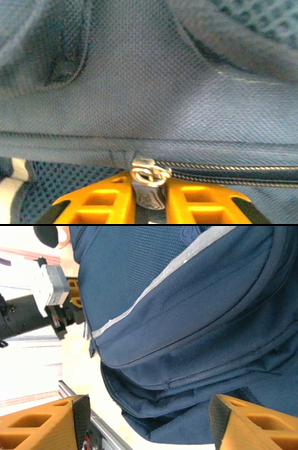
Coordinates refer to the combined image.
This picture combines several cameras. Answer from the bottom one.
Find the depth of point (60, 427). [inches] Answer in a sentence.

Relative to the camera, point (60, 427) sits at a depth of 2.6 in.

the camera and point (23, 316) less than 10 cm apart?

nope

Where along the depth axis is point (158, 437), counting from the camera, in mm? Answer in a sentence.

Point (158, 437) has a depth from the camera of 225 mm.

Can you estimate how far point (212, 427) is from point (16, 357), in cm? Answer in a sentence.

The Euclidean distance from point (16, 357) to point (212, 427) measures 76.5 cm.

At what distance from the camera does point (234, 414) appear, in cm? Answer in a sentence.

Looking through the camera, point (234, 414) is about 6.9 cm away.

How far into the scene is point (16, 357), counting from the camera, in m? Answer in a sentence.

From the viewpoint of this photo, point (16, 357) is 0.655 m away.

